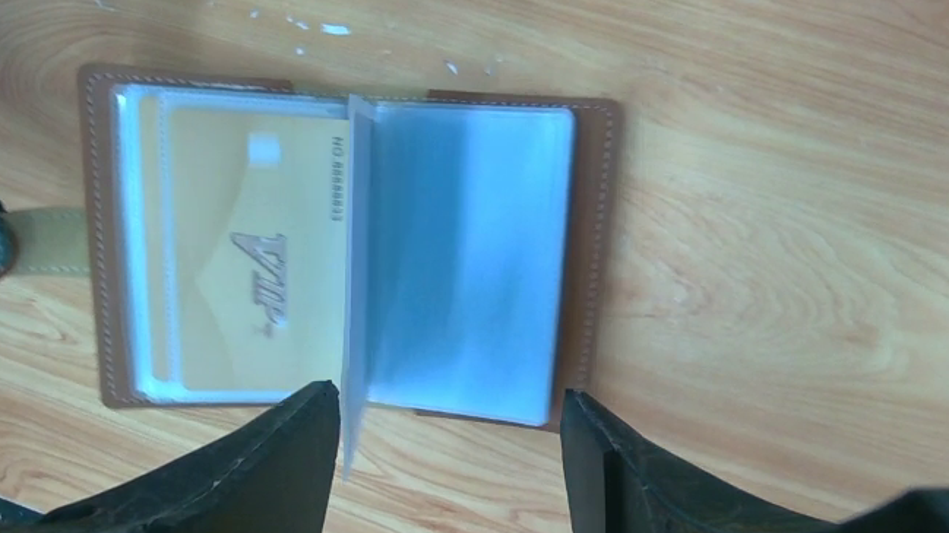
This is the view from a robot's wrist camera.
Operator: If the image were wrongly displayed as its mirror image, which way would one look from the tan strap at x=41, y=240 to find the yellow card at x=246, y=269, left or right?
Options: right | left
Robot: left
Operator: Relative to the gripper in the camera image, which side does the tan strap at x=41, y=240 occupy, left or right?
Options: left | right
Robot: left
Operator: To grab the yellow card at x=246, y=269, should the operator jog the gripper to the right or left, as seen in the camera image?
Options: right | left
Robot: left
